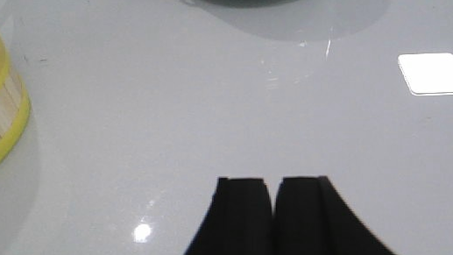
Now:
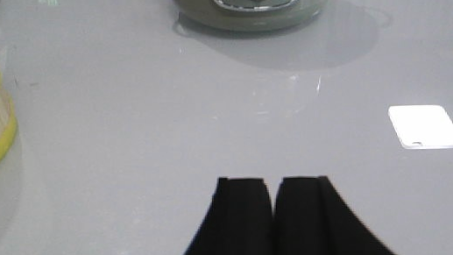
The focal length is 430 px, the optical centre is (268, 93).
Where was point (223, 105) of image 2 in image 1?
[232, 81]
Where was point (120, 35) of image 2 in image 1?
[125, 5]
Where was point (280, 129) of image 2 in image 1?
[289, 105]
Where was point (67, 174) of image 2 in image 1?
[82, 155]
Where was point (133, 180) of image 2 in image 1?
[146, 161]
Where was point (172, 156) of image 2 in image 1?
[183, 135]
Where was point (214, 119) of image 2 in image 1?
[223, 96]
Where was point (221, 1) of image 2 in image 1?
out of view
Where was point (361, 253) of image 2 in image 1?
on the gripper
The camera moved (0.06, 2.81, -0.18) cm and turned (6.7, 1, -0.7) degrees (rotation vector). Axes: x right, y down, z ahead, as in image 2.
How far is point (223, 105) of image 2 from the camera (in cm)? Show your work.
Same point in image 1: (232, 81)
Lens distortion: small
With the camera's turn undone = (232, 81) rotated by (-6.7, -1, 0.7) degrees = (224, 131)
Shift in y = 131 - 105 = 26 px
Pixels from centre = 131 - 93 = 38 px
Depth = (focal length · move down - pixels from centre · move ahead) / shift = (430 · 2.81 - 38 · (-0.18)) / 26 = (1208.3 - (-6.84)) / 26 = 1215.14 / 26 = 46.7 cm
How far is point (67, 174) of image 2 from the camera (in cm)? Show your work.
Same point in image 1: (82, 155)
Lens distortion: small
With the camera's turn undone = (82, 155) rotated by (-6.7, -1, 0.7) degrees = (67, 206)
Shift in y = 206 - 174 = 32 px
Pixels from centre = 206 - 93 = 113 px
Depth = (focal length · move down - pixels from centre · move ahead) / shift = (430 · 2.81 - 113 · (-0.18)) / 32 = (1208.3 - (-20.34)) / 32 = 1228.64 / 32 = 38.4 cm
